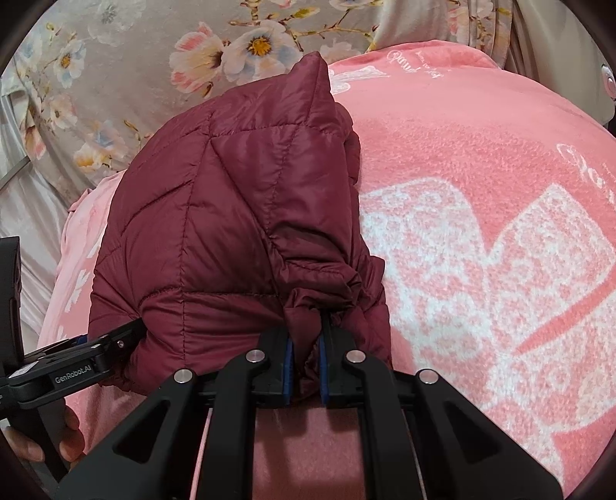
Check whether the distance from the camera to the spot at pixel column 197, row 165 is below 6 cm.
no

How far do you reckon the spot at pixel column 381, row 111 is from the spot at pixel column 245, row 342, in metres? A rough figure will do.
about 0.32 m

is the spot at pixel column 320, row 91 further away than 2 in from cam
yes

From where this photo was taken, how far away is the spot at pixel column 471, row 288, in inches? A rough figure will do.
about 4 in

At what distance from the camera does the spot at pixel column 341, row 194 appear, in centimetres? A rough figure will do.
about 12 cm

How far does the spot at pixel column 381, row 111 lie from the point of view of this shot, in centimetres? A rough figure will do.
about 28 cm

